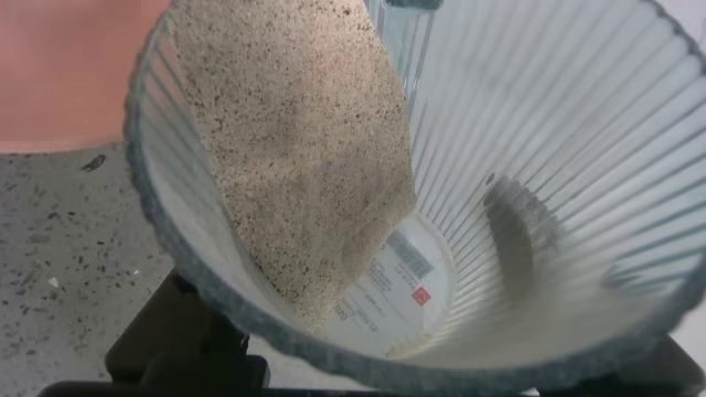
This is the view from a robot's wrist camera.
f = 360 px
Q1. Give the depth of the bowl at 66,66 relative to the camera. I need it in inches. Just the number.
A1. 4.7

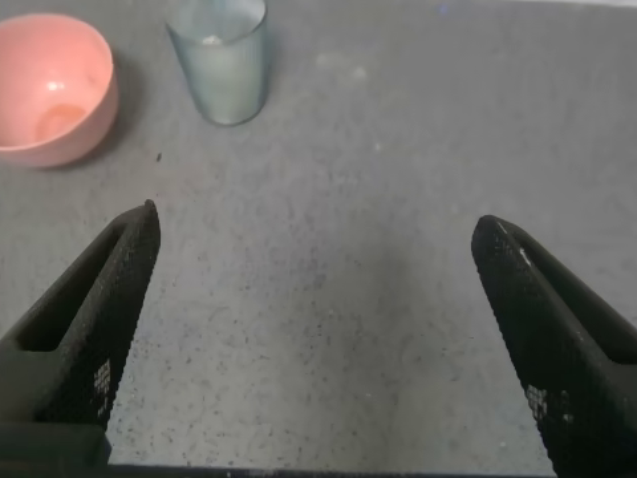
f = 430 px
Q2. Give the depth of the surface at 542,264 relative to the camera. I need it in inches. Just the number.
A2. 4.0

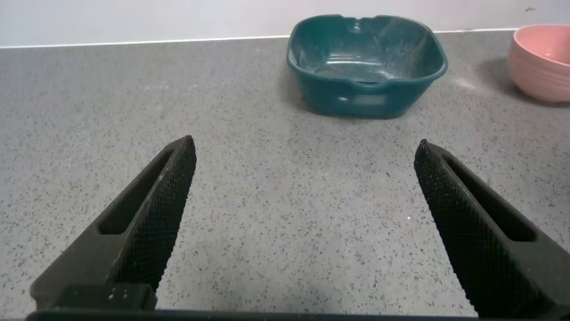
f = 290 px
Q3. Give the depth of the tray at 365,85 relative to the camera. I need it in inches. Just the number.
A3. 14.0

